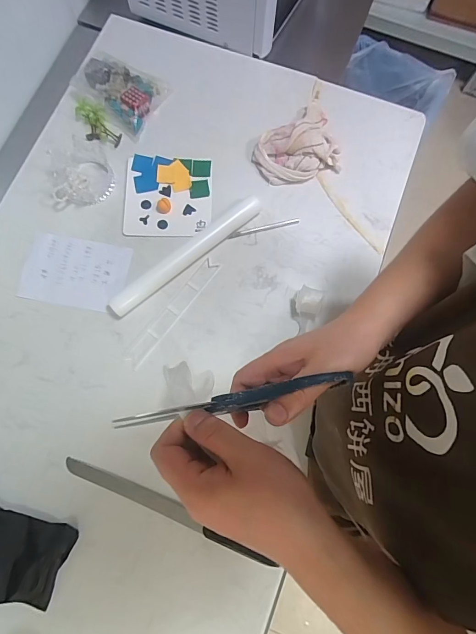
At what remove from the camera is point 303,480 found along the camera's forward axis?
245 mm

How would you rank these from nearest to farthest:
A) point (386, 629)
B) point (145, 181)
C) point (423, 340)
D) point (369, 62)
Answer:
point (386, 629) → point (423, 340) → point (145, 181) → point (369, 62)

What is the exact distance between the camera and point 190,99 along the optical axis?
0.75 m

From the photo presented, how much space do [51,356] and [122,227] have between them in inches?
10.63

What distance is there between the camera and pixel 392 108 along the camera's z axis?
75.3 cm

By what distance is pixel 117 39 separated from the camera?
75.4 cm

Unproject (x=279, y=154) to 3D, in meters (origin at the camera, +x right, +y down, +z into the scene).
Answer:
(0.082, -0.320, 0.701)

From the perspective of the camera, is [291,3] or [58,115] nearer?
[58,115]

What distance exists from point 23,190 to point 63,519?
604 millimetres

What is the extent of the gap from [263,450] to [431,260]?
23.0cm

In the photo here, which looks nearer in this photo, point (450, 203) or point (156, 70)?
point (450, 203)

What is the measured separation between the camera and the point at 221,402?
28.3cm

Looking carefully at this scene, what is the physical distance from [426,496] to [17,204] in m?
0.80

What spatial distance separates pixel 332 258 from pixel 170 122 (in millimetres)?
442

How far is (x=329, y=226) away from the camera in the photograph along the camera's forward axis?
0.69 m

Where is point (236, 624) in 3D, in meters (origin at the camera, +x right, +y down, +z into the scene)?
(-0.002, 0.455, 0.527)

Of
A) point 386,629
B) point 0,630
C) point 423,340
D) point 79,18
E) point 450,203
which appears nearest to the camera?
point 386,629

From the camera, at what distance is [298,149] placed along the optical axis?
2.256ft

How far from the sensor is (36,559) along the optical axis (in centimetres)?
52.8

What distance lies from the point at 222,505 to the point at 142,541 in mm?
414

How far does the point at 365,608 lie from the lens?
8.68 inches

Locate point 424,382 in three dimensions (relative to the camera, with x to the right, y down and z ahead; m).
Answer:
(0.137, 0.048, 0.262)

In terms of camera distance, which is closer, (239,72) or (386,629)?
(386,629)
